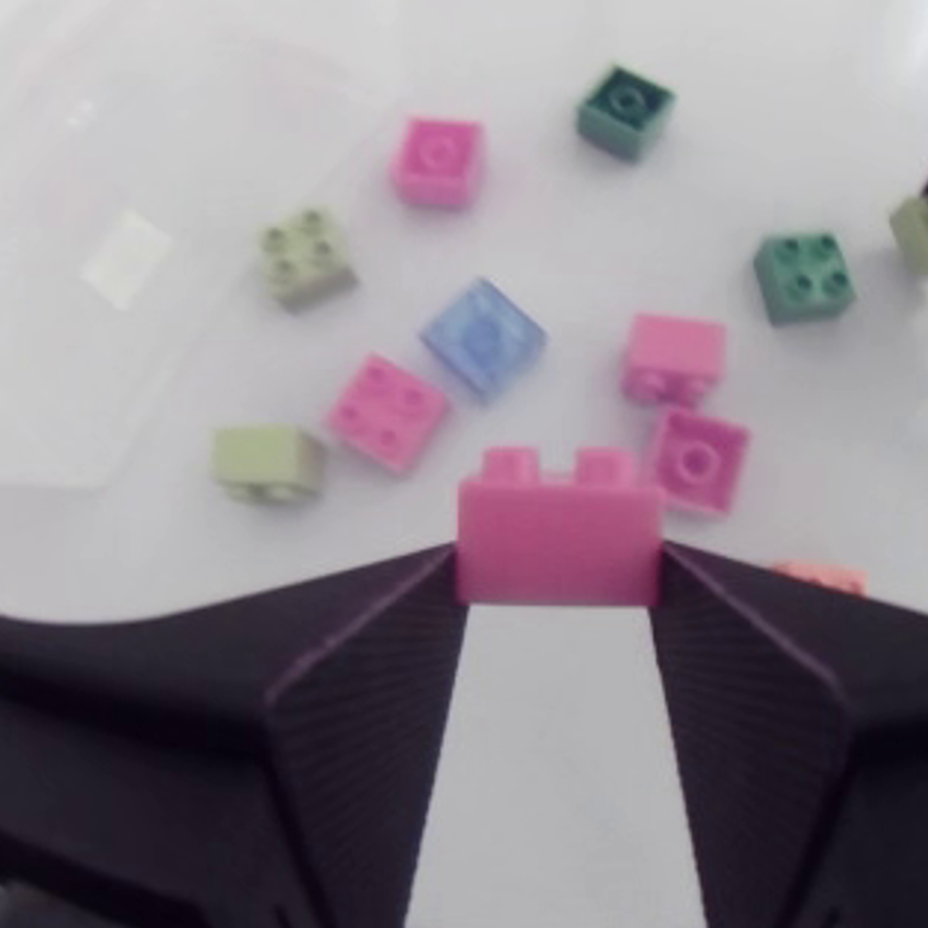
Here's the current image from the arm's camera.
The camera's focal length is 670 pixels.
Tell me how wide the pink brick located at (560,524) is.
0.020 metres
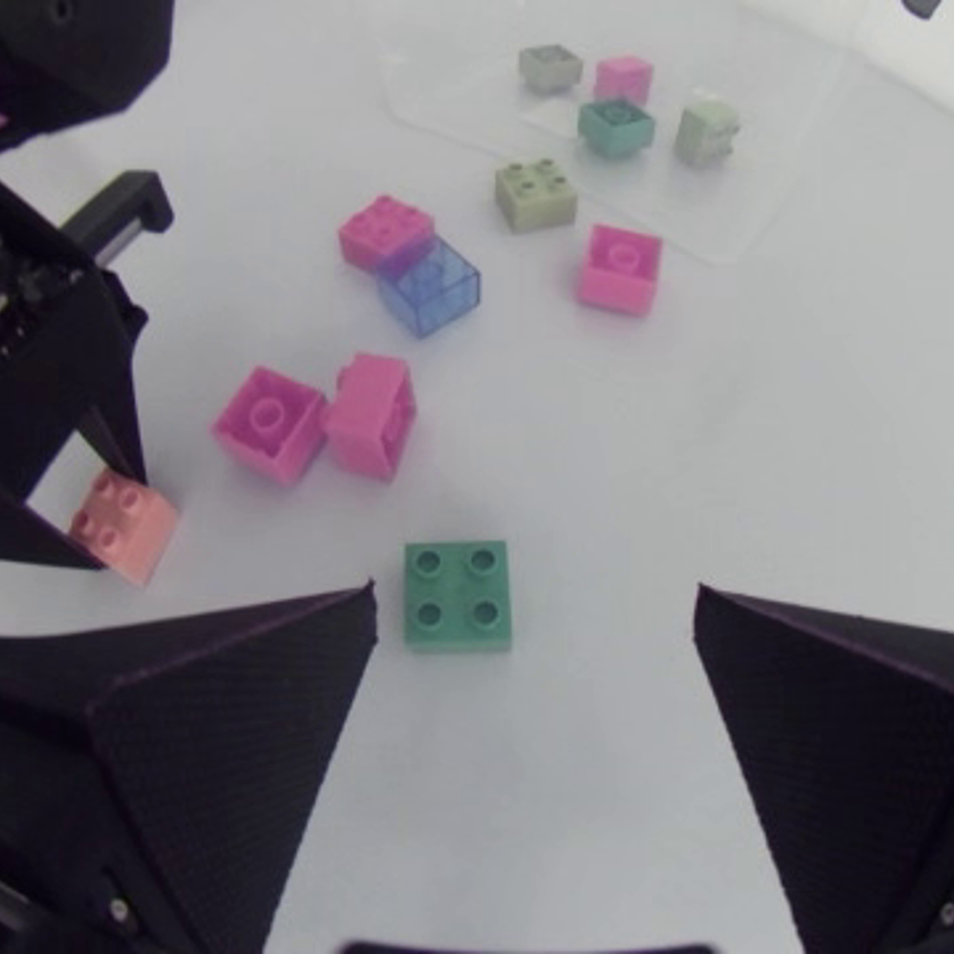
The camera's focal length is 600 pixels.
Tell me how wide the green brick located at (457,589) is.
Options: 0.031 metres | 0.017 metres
0.031 metres
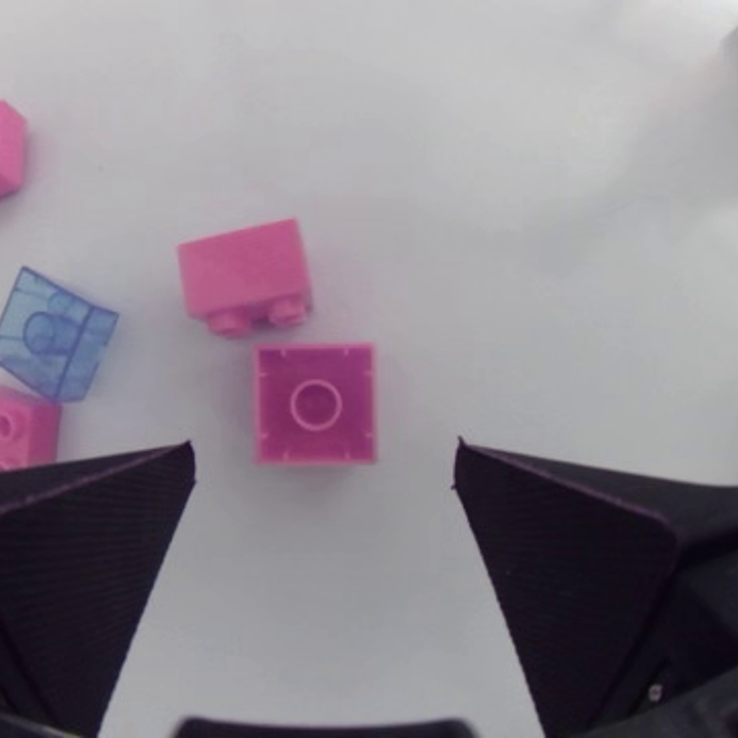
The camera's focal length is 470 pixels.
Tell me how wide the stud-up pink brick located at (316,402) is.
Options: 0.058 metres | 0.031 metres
0.031 metres
